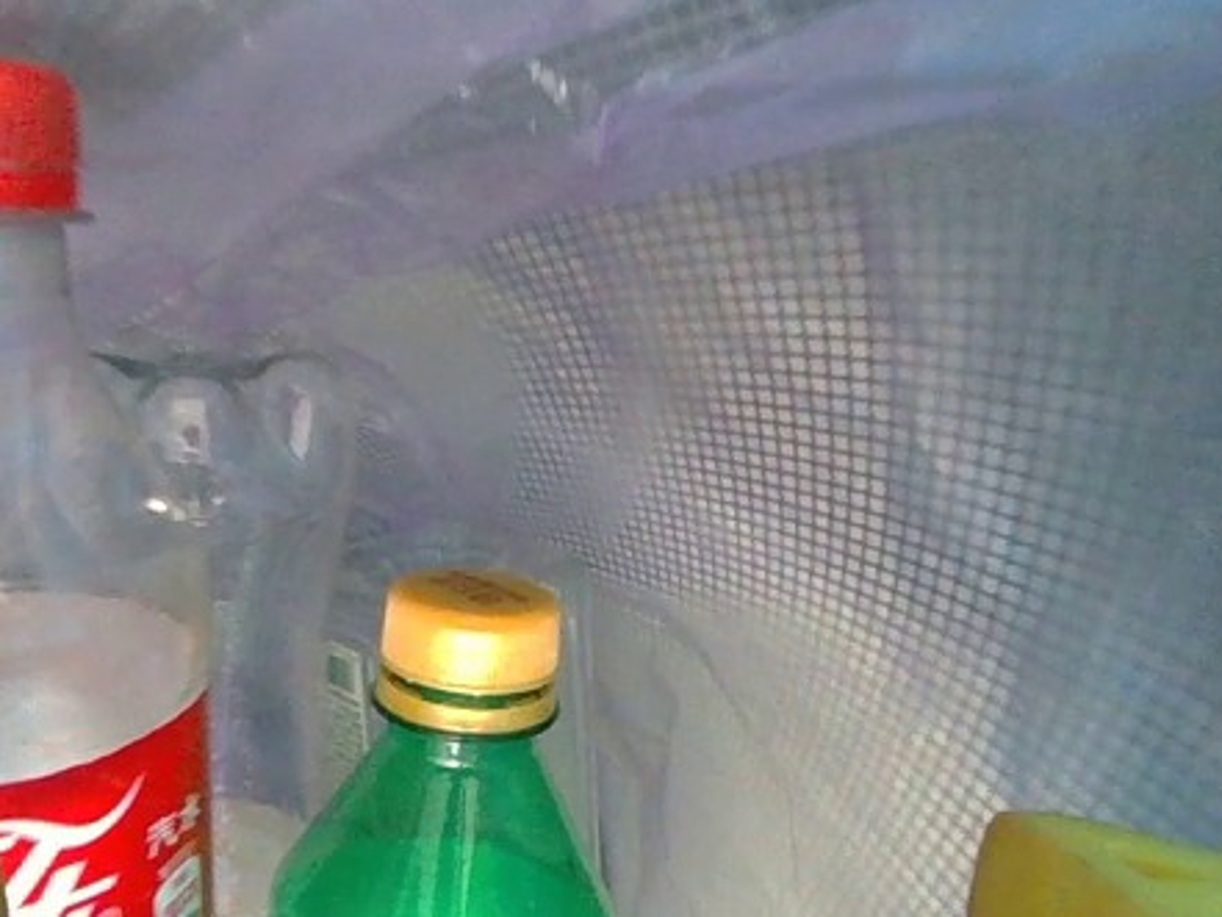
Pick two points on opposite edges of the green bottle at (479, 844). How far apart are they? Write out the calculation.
Real size ≈ 4.8 cm
Edge pixels: (295, 844), (580, 844)
Size in the image = 580 - 295 = 285 px
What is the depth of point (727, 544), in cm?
18.8
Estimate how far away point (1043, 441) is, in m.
0.129
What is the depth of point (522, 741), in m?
0.181
